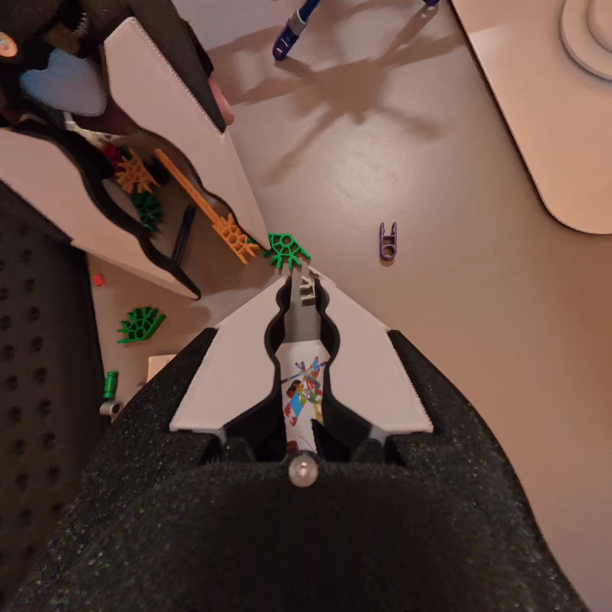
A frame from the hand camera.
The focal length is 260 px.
So which is further, the small white connector at <306, 285> or the spot at pixel <7, 92>?
(a) the small white connector at <306, 285> (b) the spot at pixel <7, 92>
(a) the small white connector at <306, 285>
So which is further, the green connector at <286, 248> or the spot at pixel <217, 146>?
(a) the spot at pixel <217, 146> (b) the green connector at <286, 248>
(b) the green connector at <286, 248>
So which is further, the spot at pixel <70, 315> or the spot at pixel <422, 302>?
(a) the spot at pixel <70, 315> (b) the spot at pixel <422, 302>
(a) the spot at pixel <70, 315>
